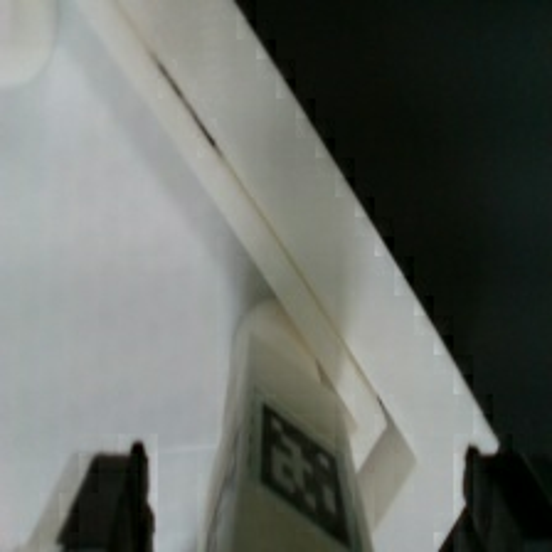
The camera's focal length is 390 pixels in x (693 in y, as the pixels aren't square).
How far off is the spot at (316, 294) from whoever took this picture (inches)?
Looks like 4.5 inches.
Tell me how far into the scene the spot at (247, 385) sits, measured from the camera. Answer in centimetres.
It's 9.6 centimetres away.
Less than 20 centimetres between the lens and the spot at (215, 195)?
yes
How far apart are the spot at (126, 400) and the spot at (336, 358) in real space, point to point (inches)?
Roughly 3.1 inches.
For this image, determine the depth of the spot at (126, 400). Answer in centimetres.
14.4 centimetres, roughly.
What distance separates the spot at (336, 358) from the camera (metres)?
Approximately 0.116 metres.
